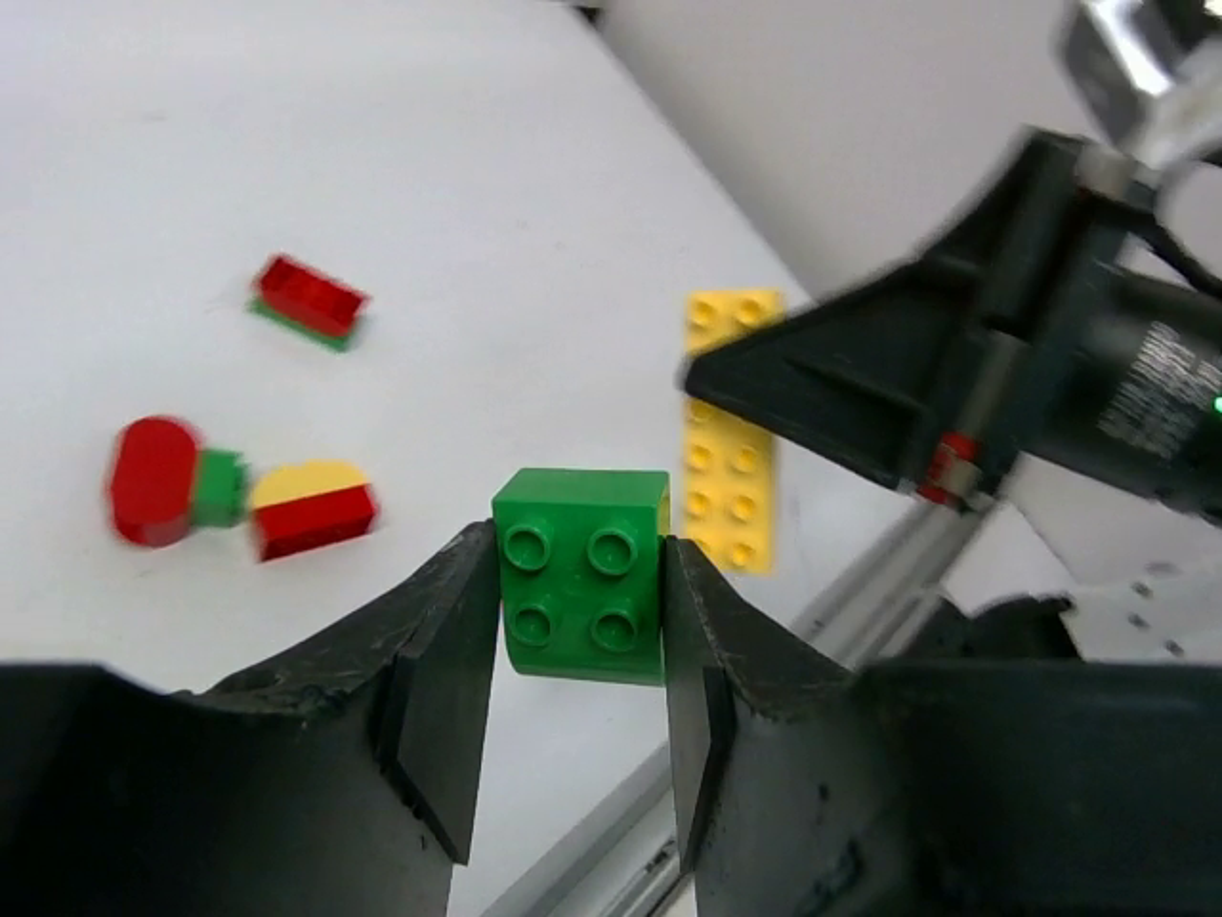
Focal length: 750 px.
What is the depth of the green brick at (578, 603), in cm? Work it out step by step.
Actual size ≈ 4.0 cm
Edges: (577, 678), (582, 471)
Size in the image = √((582 - 577)² + (678 - 471)²) = 207 px
Distance from the camera = focal length × actual size / size in the image = 750 × 4.0 / 207 = 14.5 cm
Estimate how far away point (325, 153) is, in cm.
57.8
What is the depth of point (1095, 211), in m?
0.18
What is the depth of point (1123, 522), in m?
0.71
